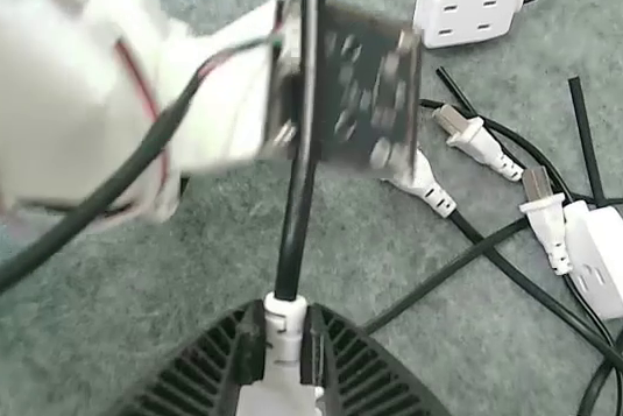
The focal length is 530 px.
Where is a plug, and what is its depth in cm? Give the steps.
Position in the image: (466, 7)
Endpoints: (415, 13), (523, 2)
Size in the image = √((523 − 415)² + (13 − 2)²) = 109 px
Real size ≈ 5.1 cm
Distance from the camera = focal length × real size ÷ size in the image = 530 × 5.1 ÷ 109 = 24.8 cm
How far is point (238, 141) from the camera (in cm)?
14.3
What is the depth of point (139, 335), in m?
0.220
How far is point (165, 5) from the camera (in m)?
0.251
